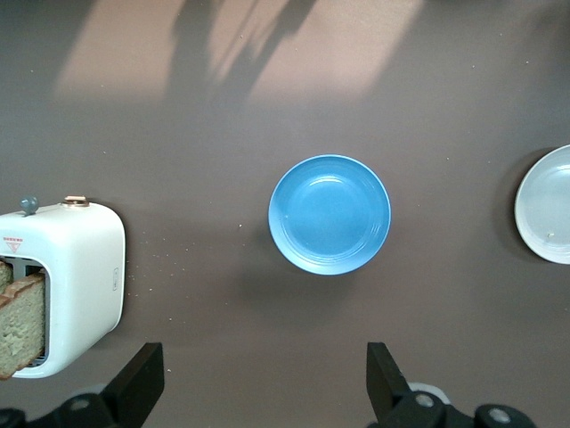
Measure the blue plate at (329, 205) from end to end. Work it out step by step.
True span ≈ 19.9 cm
Edge pixels: (268, 214), (390, 214)
Span in pixels = 390 - 268 = 122 px
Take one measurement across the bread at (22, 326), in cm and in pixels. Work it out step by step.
True span ≈ 11.1 cm
Edge pixels: (22, 278), (22, 367)
Span in pixels = 367 - 278 = 89 px
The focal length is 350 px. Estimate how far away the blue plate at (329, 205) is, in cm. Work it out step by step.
Distance from the camera = focal length * true span / span in pixels = 350 * 19.9 / 122 = 57.1 cm
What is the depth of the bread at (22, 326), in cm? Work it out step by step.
Distance from the camera = focal length * true span / span in pixels = 350 * 11.1 / 89 = 43.7 cm
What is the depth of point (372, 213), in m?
0.57
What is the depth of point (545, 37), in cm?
54.4
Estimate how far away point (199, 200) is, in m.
0.59
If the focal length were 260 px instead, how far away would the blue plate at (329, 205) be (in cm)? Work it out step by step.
Distance from the camera = focal length * true span / span in pixels = 260 * 19.9 / 122 = 42.4 cm
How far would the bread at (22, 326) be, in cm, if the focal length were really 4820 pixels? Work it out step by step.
Distance from the camera = focal length * true span / span in pixels = 4820 * 11.1 / 89 = 601.1 cm
